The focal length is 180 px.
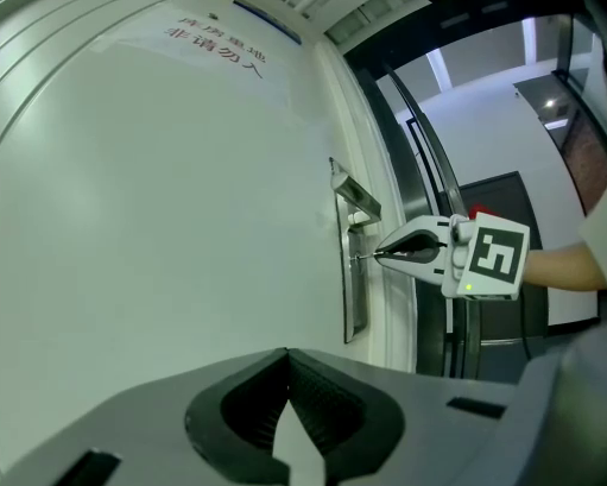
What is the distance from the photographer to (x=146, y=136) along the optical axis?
12.3 centimetres

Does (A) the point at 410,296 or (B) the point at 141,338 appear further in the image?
(A) the point at 410,296

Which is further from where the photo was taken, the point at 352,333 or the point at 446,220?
the point at 352,333

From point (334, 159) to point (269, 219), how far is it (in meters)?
0.236

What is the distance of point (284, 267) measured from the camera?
8.12 inches

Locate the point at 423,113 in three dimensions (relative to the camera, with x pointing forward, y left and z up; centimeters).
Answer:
(142.8, -120.5, 130.3)

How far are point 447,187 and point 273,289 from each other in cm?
162.1

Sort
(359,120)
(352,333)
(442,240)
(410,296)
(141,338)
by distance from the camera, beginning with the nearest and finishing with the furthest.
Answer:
(141,338), (442,240), (352,333), (410,296), (359,120)

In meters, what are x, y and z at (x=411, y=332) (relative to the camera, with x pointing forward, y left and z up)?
(0.340, -0.243, -0.192)

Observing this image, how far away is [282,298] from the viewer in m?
0.194

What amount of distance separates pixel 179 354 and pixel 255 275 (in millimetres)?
102

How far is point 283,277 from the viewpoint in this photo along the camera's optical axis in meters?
0.201

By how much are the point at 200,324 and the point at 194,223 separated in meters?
0.089

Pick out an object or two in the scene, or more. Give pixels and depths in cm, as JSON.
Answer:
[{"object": "lock plate", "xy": [353, 303], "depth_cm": 27.6}]

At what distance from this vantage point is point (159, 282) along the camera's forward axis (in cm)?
11.4

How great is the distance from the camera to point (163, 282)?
0.380 feet

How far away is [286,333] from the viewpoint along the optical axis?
0.186 metres

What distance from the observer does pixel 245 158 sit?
0.201 meters
